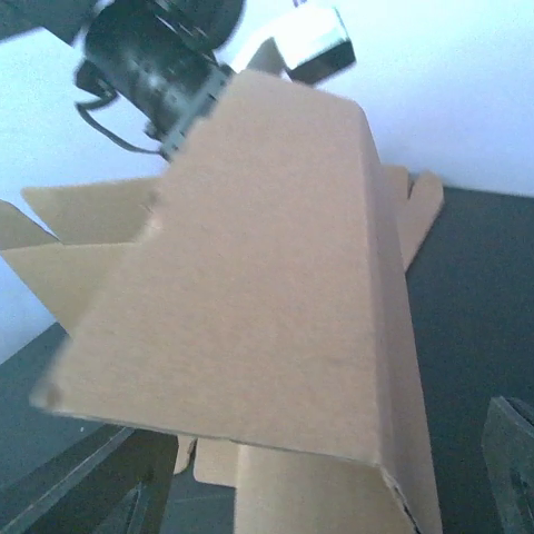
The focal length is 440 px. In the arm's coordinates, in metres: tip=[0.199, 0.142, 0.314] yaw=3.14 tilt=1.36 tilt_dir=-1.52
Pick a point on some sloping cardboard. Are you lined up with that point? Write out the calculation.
Sloping cardboard: pixel (251, 325)
Going straight down, the gripper lands at: (330, 420)
Gap right in the image ~ -0.012 m
Gap up in the image ~ 0.012 m
Image right, in the arm's axes = (cos(yaw), sin(yaw)) = (cos(3.14), sin(3.14)) = (-1.000, 0.002)
Image up, in the arm's axes = (-sin(yaw), cos(yaw)) = (-0.002, -1.000)
Move = gap right * image right + gap up * image up = -0.012 * (-1.000, 0.002) + 0.012 * (-0.002, -1.000) = (0.012, -0.012) m
Goal = tip + move = (0.199, 0.142) + (0.012, -0.012) = (0.211, 0.130) m
Distance to move = sqrt(0.012**2 + (-0.012)**2) = 0.017 m
Lined up (within 0.02 m)? 0.017 < 0.02, so yes
